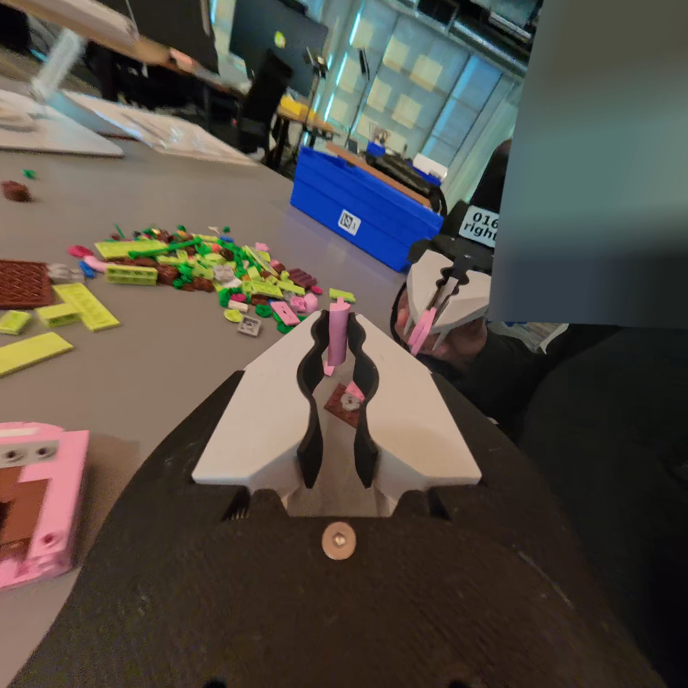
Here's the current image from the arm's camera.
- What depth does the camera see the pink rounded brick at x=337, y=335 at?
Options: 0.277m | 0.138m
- 0.138m
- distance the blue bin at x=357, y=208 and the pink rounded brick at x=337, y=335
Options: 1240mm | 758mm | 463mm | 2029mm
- 463mm
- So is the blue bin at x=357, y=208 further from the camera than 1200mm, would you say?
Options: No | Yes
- No
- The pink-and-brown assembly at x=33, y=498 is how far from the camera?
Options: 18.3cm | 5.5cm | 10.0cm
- 10.0cm
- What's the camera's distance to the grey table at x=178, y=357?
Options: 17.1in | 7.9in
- 7.9in
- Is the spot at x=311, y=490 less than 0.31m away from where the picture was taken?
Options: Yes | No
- Yes
